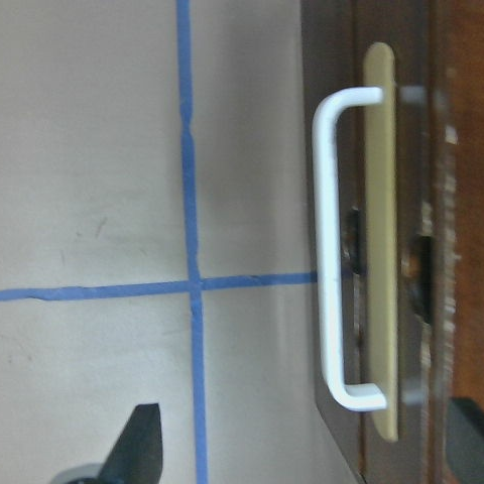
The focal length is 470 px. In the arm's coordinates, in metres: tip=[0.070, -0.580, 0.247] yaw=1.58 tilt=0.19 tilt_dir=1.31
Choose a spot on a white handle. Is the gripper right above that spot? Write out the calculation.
White handle: pixel (365, 397)
Where the gripper would land: (227, 266)
Offset right in the image ≈ 0.058 m
Offset up in the image ≈ -0.043 m
Image right, in the arm's axes = (cos(yaw), sin(yaw)) = (cos(1.58), sin(1.58)) = (-0.009, 1.000)
Image up, in the arm's axes = (-sin(yaw), cos(yaw)) = (-1.000, -0.009)
Move = offset right × image right + offset up × image up = 0.058 × (-0.009, 1.000) + (-0.043) × (-1.000, -0.009) = (0.042, 0.058) m
Goal = tip + move = (0.070, -0.580) + (0.042, 0.058) = (0.112, -0.522) m
Distance to move = √(0.042² + 0.058²) = 0.072 m
Lined up (within 0.02 m)? 0.072 ≥ 0.02, so no
